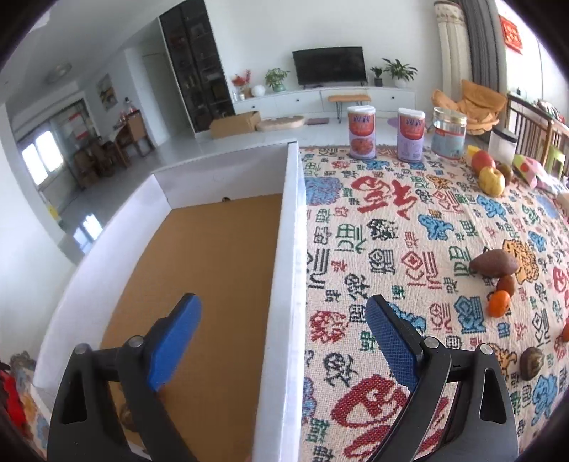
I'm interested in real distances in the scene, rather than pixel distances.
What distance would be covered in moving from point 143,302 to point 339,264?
0.288 meters

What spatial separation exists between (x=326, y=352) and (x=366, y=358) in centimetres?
4.2

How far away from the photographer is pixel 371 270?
0.836 ft

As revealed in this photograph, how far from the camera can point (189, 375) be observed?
0.187 meters

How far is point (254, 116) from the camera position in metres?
2.484

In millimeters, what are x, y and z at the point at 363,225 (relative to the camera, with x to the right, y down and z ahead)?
(122, -15, 313)

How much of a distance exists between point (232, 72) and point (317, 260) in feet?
10.251

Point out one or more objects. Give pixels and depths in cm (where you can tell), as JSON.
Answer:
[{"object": "dark fruit", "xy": [126, 419]}, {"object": "white box", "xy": [290, 249], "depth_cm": 17.1}]

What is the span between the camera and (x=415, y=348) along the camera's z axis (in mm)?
63

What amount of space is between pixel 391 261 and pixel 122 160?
4.370 m

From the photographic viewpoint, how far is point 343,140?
1.882 metres

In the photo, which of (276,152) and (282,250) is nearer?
(282,250)

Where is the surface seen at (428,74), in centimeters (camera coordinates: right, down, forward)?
(182.7, -199.8, 169.8)

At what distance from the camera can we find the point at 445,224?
0.908ft

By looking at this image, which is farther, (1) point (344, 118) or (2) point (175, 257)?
(1) point (344, 118)

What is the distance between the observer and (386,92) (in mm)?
2003

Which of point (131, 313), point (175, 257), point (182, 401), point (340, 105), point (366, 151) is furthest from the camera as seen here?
point (340, 105)

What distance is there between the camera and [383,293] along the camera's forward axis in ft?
0.749
